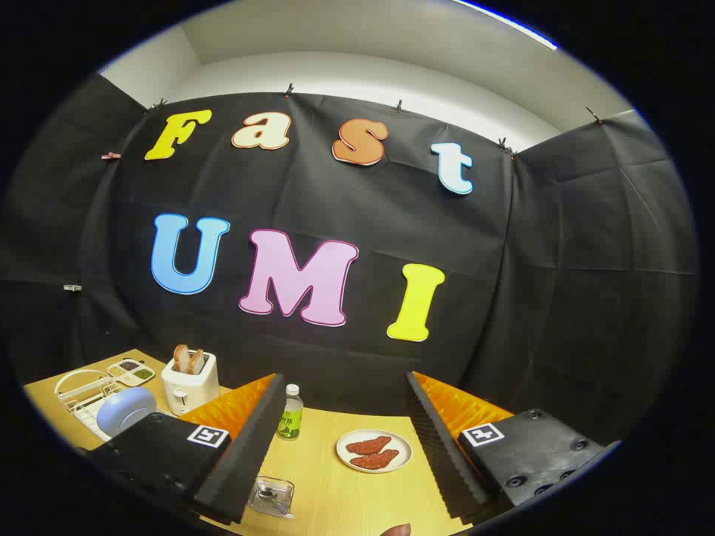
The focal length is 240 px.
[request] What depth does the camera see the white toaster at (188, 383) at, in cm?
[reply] 39.3 centimeters from the camera.
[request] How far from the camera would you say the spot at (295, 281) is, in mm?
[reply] It's roughly 720 millimeters from the lens.
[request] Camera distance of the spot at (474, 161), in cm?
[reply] Looks like 82.4 centimeters.
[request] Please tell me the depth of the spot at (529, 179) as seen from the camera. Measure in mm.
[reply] About 768 millimeters from the camera.
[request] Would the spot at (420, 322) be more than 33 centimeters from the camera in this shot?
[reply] Yes
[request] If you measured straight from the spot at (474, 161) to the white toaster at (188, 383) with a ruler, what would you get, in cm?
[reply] Roughly 124.5 centimeters.
